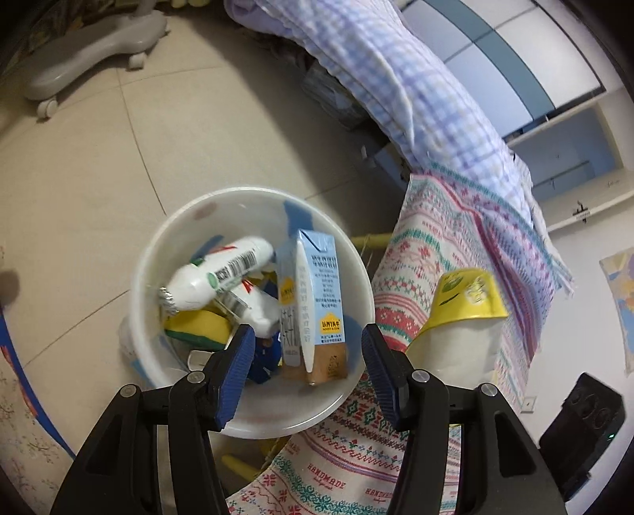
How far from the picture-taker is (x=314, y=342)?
0.568 feet

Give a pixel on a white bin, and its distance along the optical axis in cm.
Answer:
(159,254), 14.6 cm

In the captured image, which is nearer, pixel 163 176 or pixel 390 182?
pixel 163 176

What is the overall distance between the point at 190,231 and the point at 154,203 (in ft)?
1.092

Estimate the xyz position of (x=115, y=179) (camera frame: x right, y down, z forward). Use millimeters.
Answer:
(-398, -184, 370)

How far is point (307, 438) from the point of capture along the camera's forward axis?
0.196 metres

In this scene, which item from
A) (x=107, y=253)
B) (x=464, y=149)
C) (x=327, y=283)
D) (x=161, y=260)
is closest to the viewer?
(x=161, y=260)

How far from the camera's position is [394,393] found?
0.208 ft

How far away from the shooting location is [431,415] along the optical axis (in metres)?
0.051

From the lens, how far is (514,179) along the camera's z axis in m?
0.407

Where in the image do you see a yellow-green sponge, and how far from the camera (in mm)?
[198,329], 209 mm

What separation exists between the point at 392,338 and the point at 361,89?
53.5 centimetres

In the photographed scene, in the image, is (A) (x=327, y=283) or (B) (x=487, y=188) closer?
(A) (x=327, y=283)

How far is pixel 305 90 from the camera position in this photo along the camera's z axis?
74.6cm

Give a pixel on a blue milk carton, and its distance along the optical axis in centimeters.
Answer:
[313,301], 18.3 centimeters

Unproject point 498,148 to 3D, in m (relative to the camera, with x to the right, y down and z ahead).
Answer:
(0.430, -0.275, 0.395)

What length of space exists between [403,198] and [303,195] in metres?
0.459

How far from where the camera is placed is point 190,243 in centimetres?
19.4

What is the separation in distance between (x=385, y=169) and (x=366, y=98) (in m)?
0.414

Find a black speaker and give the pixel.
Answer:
(583, 428)

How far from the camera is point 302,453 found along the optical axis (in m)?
0.186
